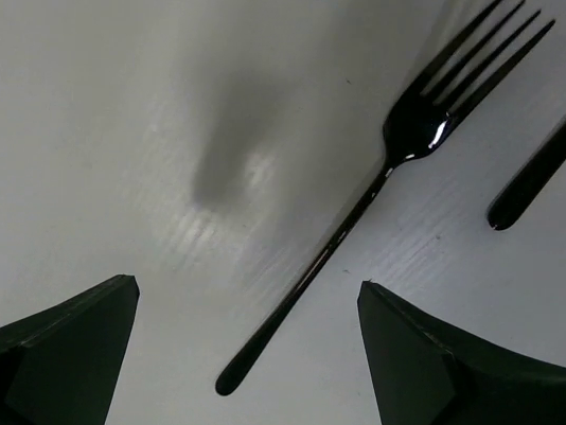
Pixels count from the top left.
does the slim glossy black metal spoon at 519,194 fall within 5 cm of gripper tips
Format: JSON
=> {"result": false}
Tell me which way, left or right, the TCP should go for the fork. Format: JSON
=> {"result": "right"}
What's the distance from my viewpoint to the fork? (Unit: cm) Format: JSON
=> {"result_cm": 15.1}
